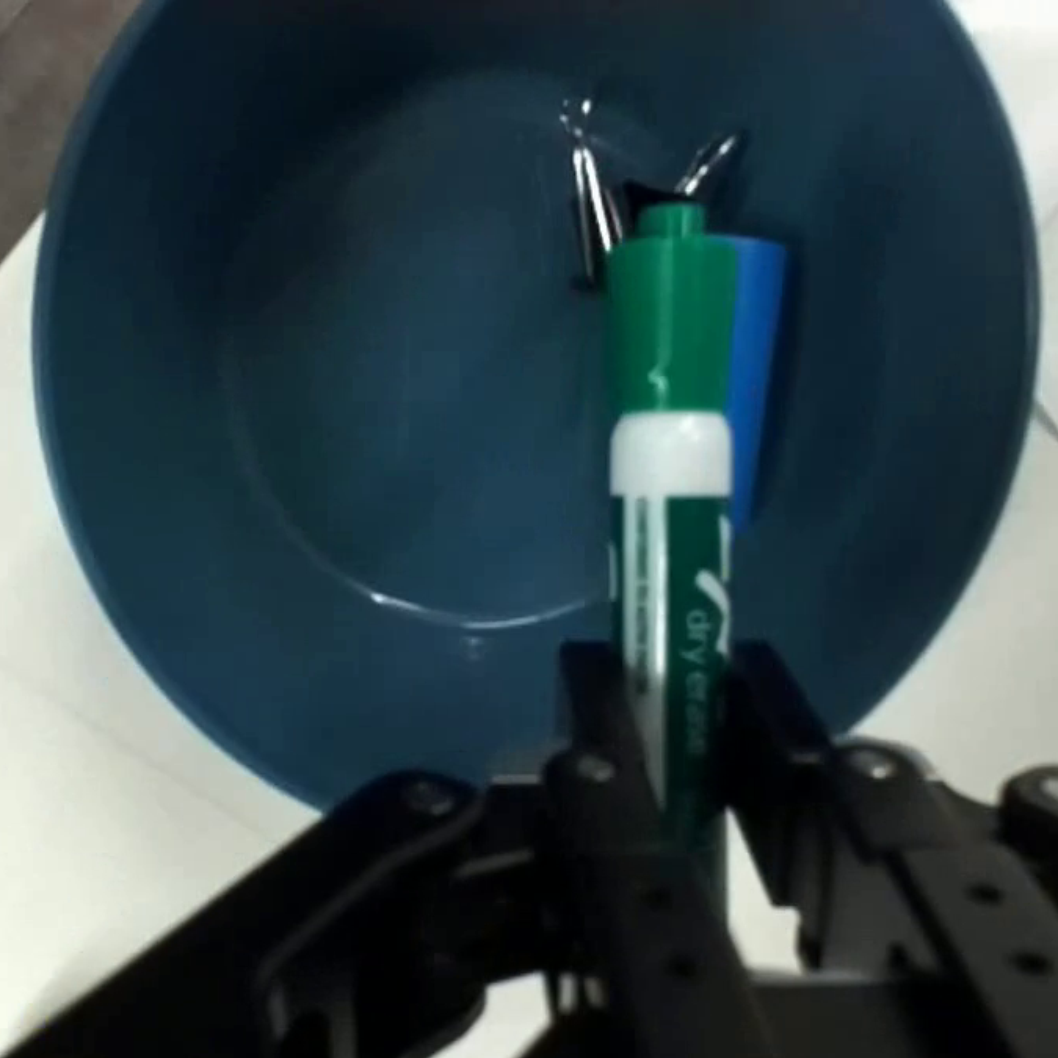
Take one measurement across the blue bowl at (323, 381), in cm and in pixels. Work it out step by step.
True span ≈ 17.1 cm
Opposite edges: (39, 402), (1029, 402)
Apparent span = 1029 − 39 = 990 px
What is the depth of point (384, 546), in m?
0.254
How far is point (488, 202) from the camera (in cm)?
24.0
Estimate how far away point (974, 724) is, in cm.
30.7
